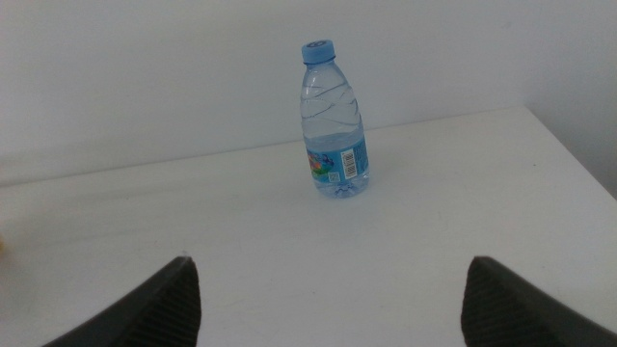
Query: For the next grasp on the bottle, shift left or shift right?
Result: right
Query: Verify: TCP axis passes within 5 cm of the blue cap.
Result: Yep.
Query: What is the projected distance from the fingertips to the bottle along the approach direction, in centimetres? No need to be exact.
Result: 34
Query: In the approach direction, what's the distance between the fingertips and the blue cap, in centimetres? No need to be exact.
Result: 34
